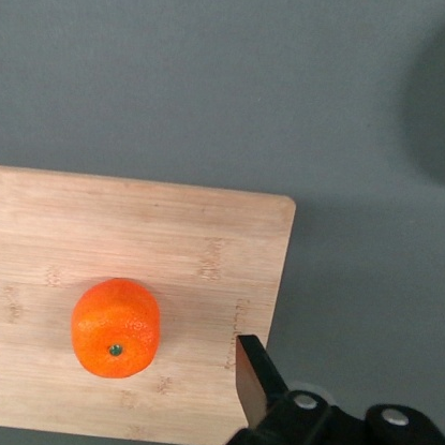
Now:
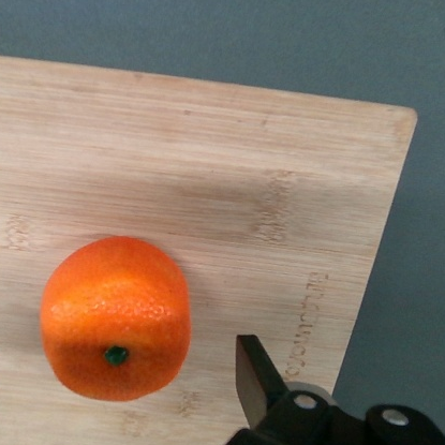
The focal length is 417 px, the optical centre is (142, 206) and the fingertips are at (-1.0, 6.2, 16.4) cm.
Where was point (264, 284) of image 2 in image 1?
[209, 306]
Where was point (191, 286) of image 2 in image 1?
[162, 308]
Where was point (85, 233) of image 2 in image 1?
[96, 276]
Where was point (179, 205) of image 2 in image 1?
[153, 259]
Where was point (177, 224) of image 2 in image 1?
[153, 270]
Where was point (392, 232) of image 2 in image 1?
[291, 272]
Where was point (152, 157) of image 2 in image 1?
[136, 230]
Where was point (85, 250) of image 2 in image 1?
[96, 288]
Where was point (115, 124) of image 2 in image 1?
[113, 212]
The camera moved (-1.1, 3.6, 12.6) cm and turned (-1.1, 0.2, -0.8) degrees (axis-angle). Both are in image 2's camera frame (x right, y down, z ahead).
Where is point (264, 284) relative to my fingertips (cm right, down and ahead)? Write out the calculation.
Same point in image 1: (209, 306)
Lens distortion: small
With the camera's turn undone = (209, 306) rotated by (1.1, -0.2, 0.8) degrees = (206, 298)
Disparity in x = 206 - 264 = -58 px
Pixels from centre = 206 - 142 = 64 px
Depth = (focal length * move right - pixels from centre * move ahead) / disparity = (417 * (-1.1) - 64 * 12.6) / (-58) = (-458.7 - 806.4) / (-58) = -1265.1 / (-58) = 21.8 cm
Right of the camera = (x - centre x) * depth / focal length = (264 - 142) * 21.8 / 417 = 6.4 cm
Down from the camera = (y - centre y) * depth / focal length = (284 - 206) * 21.8 / 417 = 4.1 cm
From the fingertips = (right, down, depth) - fingertips = (6.4, 4.1, 21.8) - (-1.0, 6.2, 16.4) = (7.4, -2.1, 5.4) cm
Between the fingers? no
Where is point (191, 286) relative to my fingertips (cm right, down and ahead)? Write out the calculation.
Same point in image 1: (162, 308)
Lens distortion: small
With the camera's turn undone = (162, 308) rotated by (1.1, -0.2, 0.8) degrees = (159, 300)
Disparity in x = 159 - 191 = -32 px
Pixels from centre = 159 - 142 = 17 px
Depth = (focal length * move right - pixels from centre * move ahead) / disparity = (417 * (-1.1) - 17 * 12.6) / (-32) = (-458.7 - 214.2) / (-32) = -672.9 / (-32) = 21.0 cm
Right of the camera = (x - centre x) * depth / focal length = (191 - 142) * 21.0 / 417 = 2.5 cm
Down from the camera = (y - centre y) * depth / focal length = (286 - 206) * 21.0 / 417 = 4.0 cm
From the fingertips = (right, down, depth) - fingertips = (2.5, 4.0, 21.0) - (-1.0, 6.2, 16.4) = (3.5, -2.2, 4.6) cm
Between the fingers? no
